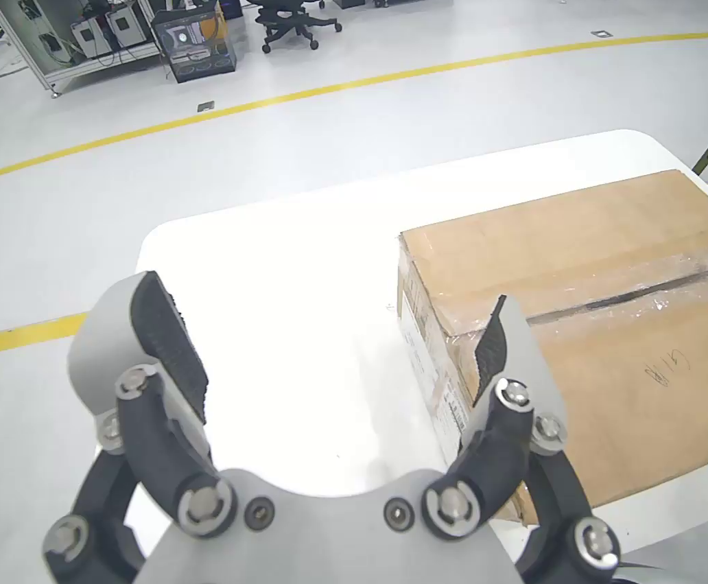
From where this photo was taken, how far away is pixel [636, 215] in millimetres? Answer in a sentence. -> Relative to the camera, pixel [636, 215] sits at a depth of 301mm.
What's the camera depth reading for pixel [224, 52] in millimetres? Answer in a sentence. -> The range from the camera to pixel [224, 52] is 2301mm.
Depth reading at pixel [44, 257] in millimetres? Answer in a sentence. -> In camera coordinates, pixel [44, 257] has a depth of 1435mm.
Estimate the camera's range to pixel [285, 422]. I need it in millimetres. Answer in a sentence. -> Along the camera's viewing axis, pixel [285, 422] is 390mm out.
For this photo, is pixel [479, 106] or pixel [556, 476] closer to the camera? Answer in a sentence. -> Weighing pixel [479, 106] against pixel [556, 476] for camera distance, the nearer is pixel [556, 476].
